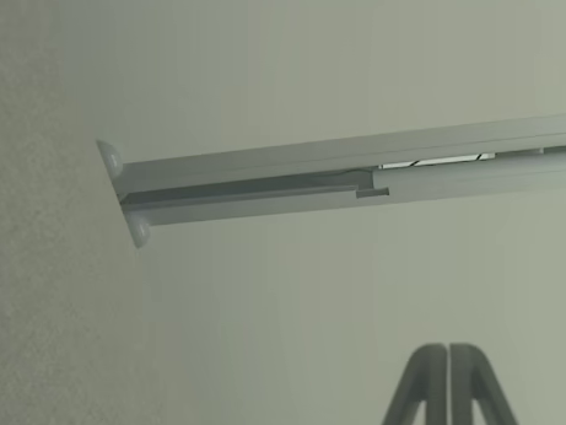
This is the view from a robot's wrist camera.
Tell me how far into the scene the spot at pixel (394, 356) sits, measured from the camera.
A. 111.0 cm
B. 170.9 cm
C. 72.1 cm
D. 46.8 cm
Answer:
C.
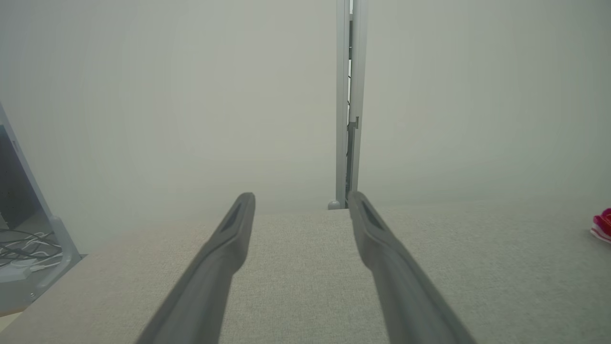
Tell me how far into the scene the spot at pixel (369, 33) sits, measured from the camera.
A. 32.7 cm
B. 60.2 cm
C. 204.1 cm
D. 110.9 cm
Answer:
B.
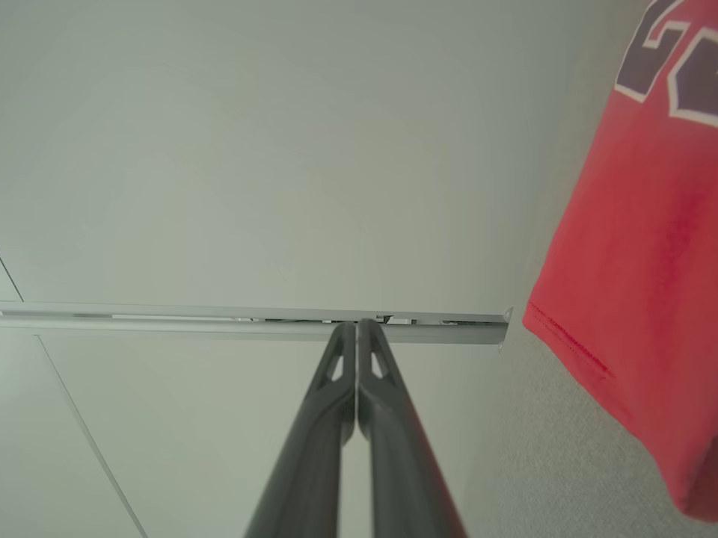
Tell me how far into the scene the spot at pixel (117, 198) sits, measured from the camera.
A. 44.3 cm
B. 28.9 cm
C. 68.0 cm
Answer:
C.
